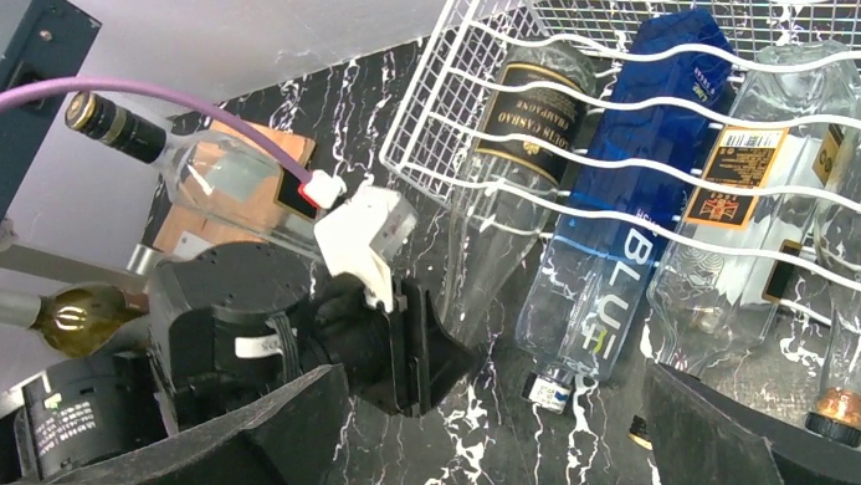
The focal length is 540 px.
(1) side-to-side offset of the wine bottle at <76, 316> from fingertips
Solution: It's 342 millimeters to the left.
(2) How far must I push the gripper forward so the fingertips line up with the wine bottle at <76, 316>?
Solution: The wine bottle at <76, 316> is 195 millimeters ahead.
